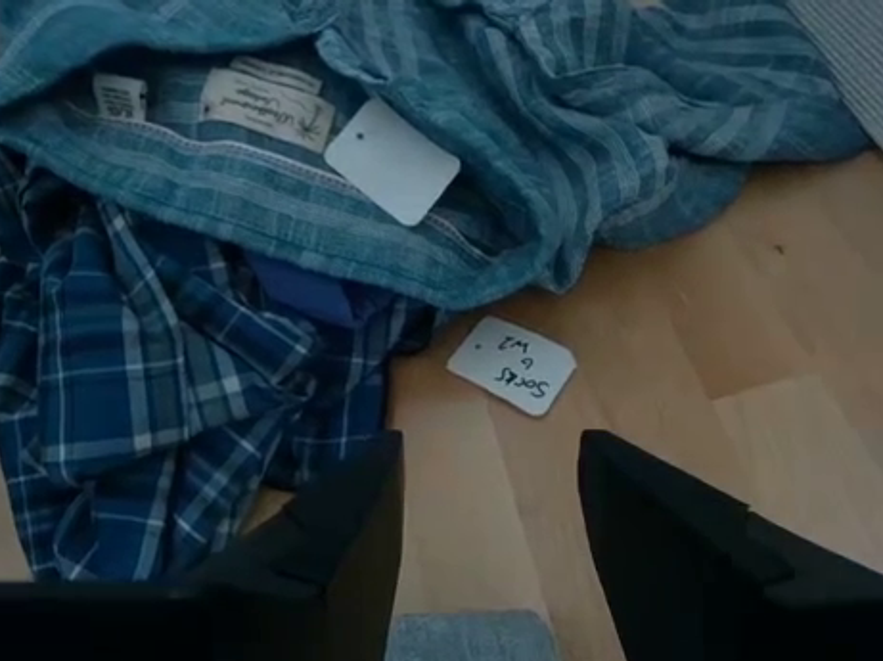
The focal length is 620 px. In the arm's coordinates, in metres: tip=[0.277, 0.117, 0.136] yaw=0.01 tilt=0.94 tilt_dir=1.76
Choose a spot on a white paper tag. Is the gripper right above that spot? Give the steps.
White paper tag: at (514, 364)
Where the gripper would land: (555, 618)
Error right in the picture ~ -0.010 m
Error up in the picture ~ 0.128 m
Picture right, in the arm's axes = (cos(yaw), sin(yaw)) = (cos(0.01), sin(0.01)) = (1.000, 0.010)
Picture up, in the arm's axes = (-sin(yaw), cos(yaw)) = (-0.010, 1.000)
Move = error right * picture right + error up * picture up = -0.010 * (1.000, 0.010) + 0.128 * (-0.010, 1.000) = (-0.011, 0.128) m
New position = tip + move = (0.277, 0.117) + (-0.011, 0.128) = (0.266, 0.245) m
Length of the move = sqrt((-0.011)**2 + 0.128**2) = 0.128 m
Lined up (within 0.02 m)? 0.128 >= 0.02, so no
